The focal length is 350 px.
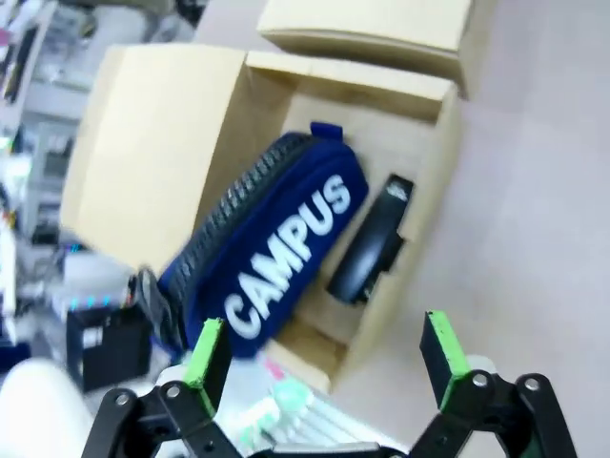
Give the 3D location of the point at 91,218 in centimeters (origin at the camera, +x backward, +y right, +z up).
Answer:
(-34.7, -24.2, 2.0)

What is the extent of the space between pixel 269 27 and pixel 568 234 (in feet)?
1.001

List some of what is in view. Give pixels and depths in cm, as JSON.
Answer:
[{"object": "black stapler", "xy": [371, 246], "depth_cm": 26.0}, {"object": "brown tabletop", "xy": [534, 239], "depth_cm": 24.3}, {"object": "navy zip pouch", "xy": [277, 234], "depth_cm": 26.2}, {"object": "open brown cardboard box", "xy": [144, 134], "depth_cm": 31.6}]

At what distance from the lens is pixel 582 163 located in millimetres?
218

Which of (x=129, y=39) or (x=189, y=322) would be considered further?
(x=129, y=39)

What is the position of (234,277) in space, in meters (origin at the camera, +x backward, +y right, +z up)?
(-0.244, -0.050, -0.029)

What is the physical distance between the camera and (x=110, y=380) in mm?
1621

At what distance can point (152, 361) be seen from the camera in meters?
1.878

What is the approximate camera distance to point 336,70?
9.21 inches

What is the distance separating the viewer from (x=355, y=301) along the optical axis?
27.0 cm

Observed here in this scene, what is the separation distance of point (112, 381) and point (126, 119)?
6.059 ft

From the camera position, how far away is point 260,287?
26.0 centimetres

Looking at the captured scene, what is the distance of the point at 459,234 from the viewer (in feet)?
0.901

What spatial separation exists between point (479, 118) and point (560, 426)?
0.855 ft

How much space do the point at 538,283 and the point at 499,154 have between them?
0.369 ft

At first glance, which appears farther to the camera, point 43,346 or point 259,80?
point 43,346

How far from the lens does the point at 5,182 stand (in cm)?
116.1

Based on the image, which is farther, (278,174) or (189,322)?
(278,174)
